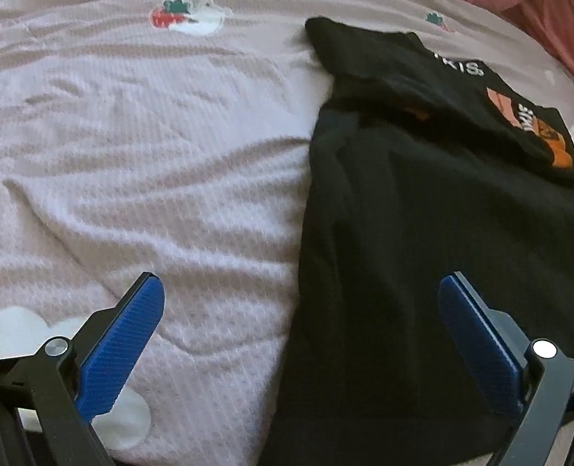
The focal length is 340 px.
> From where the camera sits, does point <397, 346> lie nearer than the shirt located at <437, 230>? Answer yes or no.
Yes.
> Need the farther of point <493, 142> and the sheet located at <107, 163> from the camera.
point <493, 142>
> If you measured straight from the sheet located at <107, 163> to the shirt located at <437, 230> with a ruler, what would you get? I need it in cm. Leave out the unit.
21.0
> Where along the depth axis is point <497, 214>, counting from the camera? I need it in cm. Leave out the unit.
22.0
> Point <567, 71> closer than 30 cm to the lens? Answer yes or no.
No.
